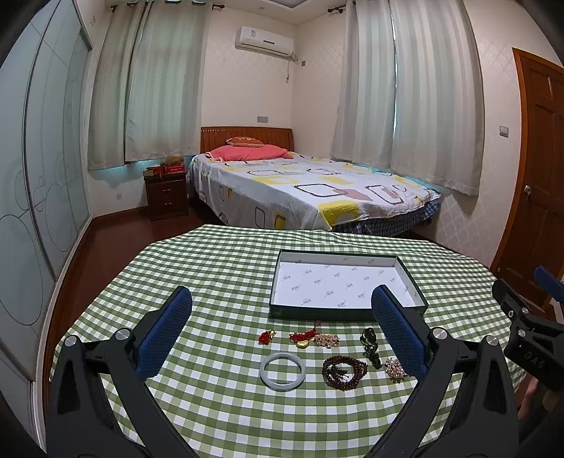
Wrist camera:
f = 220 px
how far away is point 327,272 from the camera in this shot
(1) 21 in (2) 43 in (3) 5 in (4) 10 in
1
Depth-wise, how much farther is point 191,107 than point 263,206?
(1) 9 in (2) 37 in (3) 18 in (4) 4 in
2
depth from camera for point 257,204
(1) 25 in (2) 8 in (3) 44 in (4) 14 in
3
